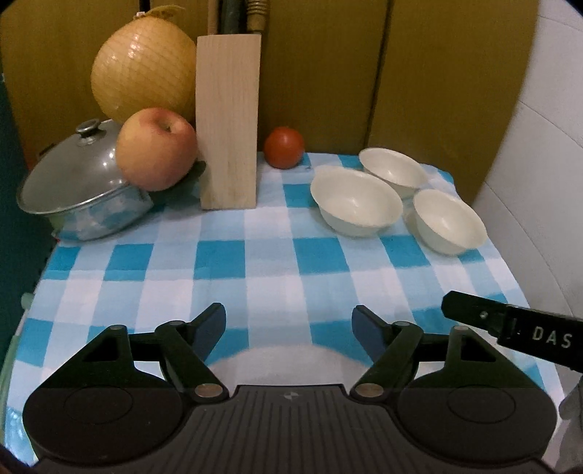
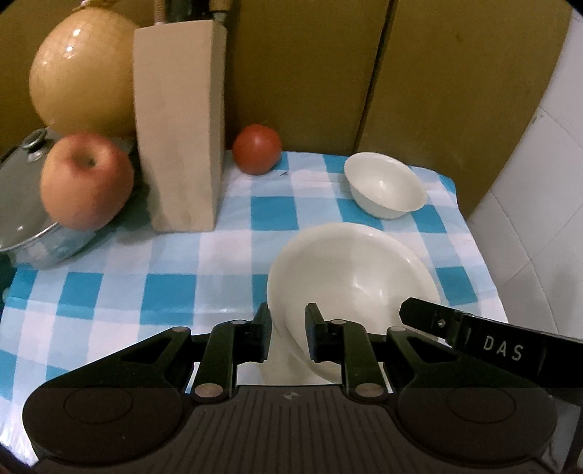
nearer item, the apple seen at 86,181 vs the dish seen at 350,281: the apple
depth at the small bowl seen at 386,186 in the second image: 373 millimeters
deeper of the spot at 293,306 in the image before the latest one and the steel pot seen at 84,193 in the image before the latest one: the steel pot seen at 84,193 in the image before the latest one
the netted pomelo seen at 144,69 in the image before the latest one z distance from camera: 214 millimeters
